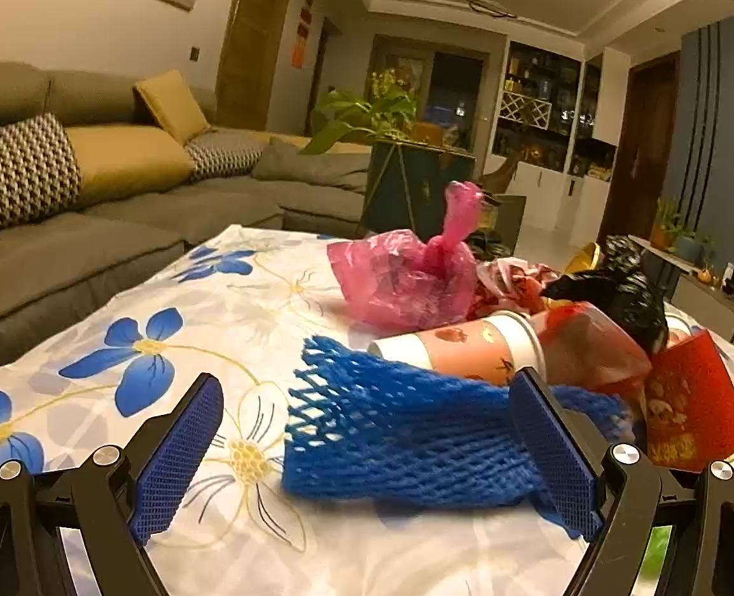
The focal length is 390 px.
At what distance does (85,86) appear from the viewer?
1.048 m

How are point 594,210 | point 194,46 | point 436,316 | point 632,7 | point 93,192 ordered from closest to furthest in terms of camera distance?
point 436,316
point 93,192
point 194,46
point 632,7
point 594,210

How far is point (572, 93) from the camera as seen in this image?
152.75 inches

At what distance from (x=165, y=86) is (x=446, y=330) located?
186.9 centimetres

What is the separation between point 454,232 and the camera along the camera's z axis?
0.273 metres

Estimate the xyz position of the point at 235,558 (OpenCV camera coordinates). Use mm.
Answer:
(-49, 98, 115)

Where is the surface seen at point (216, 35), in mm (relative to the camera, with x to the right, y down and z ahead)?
(-1019, -1739, 2023)

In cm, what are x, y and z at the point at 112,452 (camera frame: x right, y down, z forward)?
(-5.5, 3.4, 6.6)

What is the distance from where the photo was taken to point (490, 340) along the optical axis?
188 mm

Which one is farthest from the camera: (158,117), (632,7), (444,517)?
(632,7)

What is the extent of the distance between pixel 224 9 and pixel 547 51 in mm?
3892

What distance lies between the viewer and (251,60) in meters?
2.635

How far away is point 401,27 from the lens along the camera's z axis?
4.091 meters

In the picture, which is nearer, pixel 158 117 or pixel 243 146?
pixel 158 117

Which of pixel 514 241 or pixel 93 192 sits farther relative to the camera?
pixel 514 241

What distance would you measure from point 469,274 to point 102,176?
1.270 m

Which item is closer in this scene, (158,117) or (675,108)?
(158,117)

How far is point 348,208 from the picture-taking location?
1583 millimetres

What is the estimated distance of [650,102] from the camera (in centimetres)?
277.8

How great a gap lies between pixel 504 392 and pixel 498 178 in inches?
147.41

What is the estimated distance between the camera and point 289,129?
3.710 m

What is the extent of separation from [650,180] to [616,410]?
12.753 ft

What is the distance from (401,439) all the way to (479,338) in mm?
68
